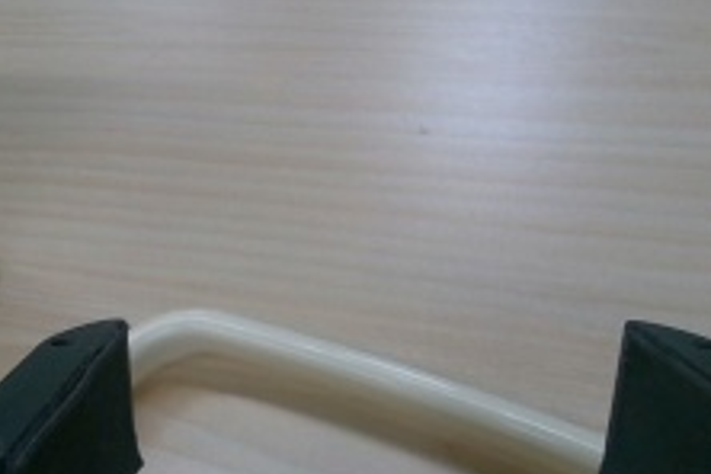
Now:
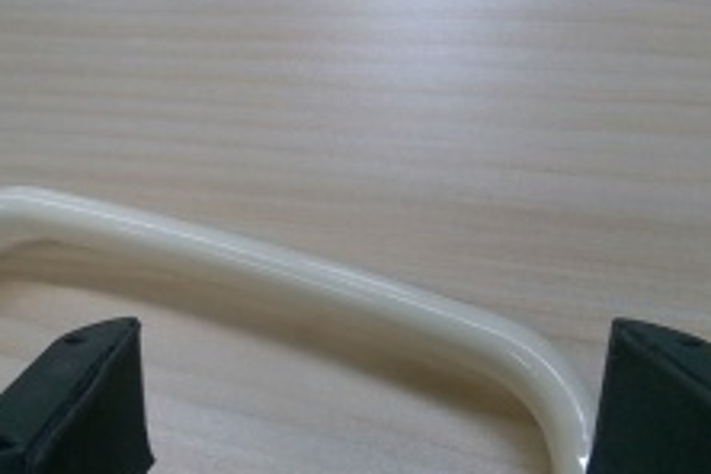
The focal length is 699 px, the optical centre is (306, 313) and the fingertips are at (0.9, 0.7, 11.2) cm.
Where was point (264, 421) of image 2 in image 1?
out of view
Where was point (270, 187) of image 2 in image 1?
[411, 312]
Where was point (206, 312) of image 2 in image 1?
[360, 425]
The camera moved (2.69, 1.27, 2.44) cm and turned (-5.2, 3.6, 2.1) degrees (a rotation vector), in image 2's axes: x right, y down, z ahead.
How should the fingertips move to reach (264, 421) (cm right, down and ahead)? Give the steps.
Match in image 1: out of view, so can't triangulate
Depth ≈ 14.7 cm
Right of the camera = (x - centre x) · depth / focal length = (264 - 306) · 14.7 / 699 = -0.9 cm
Down from the camera = (y - centre y) · depth / focal length = (421 - 313) · 14.7 / 699 = 2.3 cm
From the fingertips = (right, down, depth) - fingertips = (-0.9, 2.3, 14.7) - (0.9, 0.7, 11.2) = (-1.8, 1.6, 3.5) cm
Would the fingertips close on that exact spot? no
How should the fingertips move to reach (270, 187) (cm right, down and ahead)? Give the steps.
Match in image 1: (411, 312)
Lens distortion: small
Corrected for the turn = (411, 312) rotated by (5.2, -3.6, -2.1) degrees = (366, 246)
Shift in x = 366 - 270 = 96 px
Pixels from centre = 366 - 306 = 60 px
Depth = (focal length · move right - pixels from centre · move ahead) / shift = (699 · 2.69 - 60 · 2.44) / 96 = (1880.31 - 146.4) / 96 = 1733.91 / 96 = 18.1 cm
Right of the camera = (x - centre x) · depth / focal length = (270 - 306) · 18.1 / 699 = -0.9 cm
Down from the camera = (y - centre y) · depth / focal length = (187 - 313) · 18.1 / 699 = -3.3 cm
From the fingertips = (right, down, depth) - fingertips = (-0.9, -3.3, 18.1) - (0.9, 0.7, 11.2) = (-1.8, -4.0, 6.9) cm
Would the fingertips close on that exact spot? no
